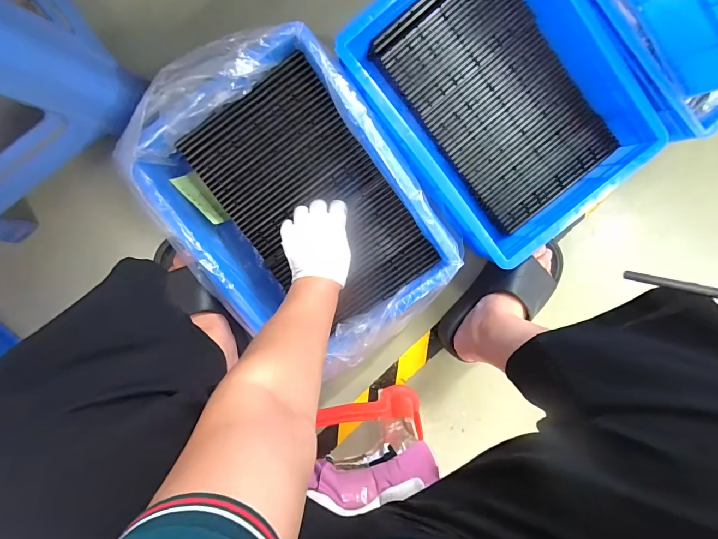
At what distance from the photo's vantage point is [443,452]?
2.321 feet

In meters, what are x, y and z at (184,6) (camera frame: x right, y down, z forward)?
(-0.256, -0.385, 0.544)

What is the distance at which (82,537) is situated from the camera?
227mm

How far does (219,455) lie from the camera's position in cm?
22.6

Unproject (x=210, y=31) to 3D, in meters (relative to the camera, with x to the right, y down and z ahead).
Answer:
(-0.231, -0.368, 0.576)

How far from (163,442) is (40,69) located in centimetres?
43.0

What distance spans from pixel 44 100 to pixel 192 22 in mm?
247

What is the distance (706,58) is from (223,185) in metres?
0.67

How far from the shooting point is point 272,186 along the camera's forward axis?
1.823 feet

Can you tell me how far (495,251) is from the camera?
546 millimetres

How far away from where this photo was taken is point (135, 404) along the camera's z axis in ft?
0.88

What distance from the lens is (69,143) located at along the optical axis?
0.47m

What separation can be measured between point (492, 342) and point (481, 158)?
295 mm

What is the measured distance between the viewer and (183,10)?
0.55 metres

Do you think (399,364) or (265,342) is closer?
(265,342)

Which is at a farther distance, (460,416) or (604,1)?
(460,416)

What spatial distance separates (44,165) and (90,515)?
0.43m

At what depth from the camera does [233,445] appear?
23.3 centimetres

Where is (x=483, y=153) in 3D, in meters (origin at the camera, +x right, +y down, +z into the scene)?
(0.201, -0.188, 0.603)

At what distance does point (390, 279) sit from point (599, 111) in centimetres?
44.1

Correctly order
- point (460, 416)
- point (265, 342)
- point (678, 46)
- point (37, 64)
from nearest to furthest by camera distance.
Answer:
1. point (265, 342)
2. point (37, 64)
3. point (678, 46)
4. point (460, 416)

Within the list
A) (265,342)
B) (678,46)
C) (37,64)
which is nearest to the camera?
(265,342)
